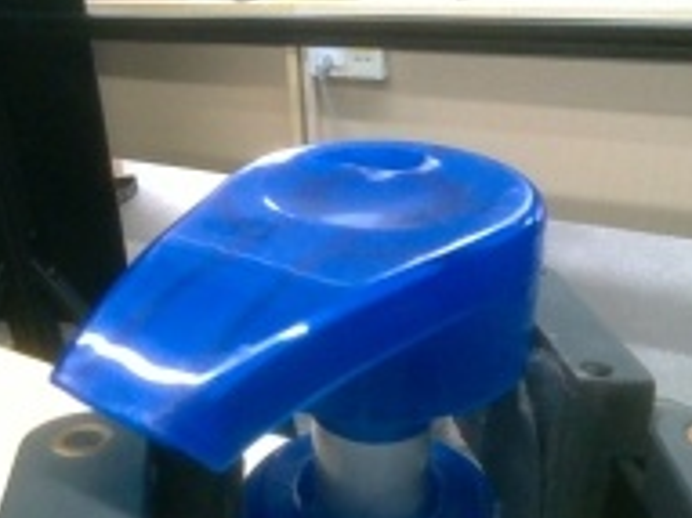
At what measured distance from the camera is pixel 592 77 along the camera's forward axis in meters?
1.44

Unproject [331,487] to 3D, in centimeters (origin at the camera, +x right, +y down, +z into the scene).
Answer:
(-0.2, 2.2, 7.7)

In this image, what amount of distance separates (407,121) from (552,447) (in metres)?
1.58

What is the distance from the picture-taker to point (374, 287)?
6.0 cm

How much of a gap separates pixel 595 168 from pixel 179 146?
96.7 centimetres

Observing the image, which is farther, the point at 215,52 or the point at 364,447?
the point at 215,52

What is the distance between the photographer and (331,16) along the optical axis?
1.11 metres

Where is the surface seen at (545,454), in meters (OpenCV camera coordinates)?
(0.020, 0.019, 0.080)

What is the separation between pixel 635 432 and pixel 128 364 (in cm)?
4.8

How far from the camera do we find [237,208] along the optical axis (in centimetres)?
7.1

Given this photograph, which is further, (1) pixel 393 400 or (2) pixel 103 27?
(2) pixel 103 27

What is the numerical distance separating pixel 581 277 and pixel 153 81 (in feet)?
3.87

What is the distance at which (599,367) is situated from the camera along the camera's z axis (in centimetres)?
7.8

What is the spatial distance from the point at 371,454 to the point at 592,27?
3.175ft

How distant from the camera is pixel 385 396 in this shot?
0.220 ft

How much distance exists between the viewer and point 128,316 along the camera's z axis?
0.06 meters

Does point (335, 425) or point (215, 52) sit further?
point (215, 52)

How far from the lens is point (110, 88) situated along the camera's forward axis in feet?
6.29

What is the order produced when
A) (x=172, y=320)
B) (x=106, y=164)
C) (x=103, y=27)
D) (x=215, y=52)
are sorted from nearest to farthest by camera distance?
(x=172, y=320) < (x=103, y=27) < (x=106, y=164) < (x=215, y=52)

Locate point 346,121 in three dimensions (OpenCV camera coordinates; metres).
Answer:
(-0.004, -0.294, 1.690)

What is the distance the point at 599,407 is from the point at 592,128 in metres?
1.49

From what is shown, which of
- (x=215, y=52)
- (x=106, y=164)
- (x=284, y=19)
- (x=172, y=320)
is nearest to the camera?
(x=172, y=320)

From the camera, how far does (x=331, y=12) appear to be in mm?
1110
